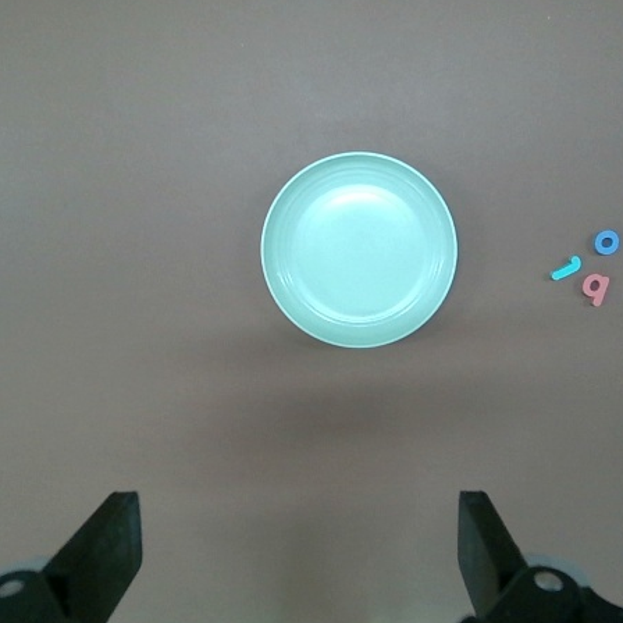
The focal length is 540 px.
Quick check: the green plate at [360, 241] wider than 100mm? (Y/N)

Y

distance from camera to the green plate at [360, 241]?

about 0.561m

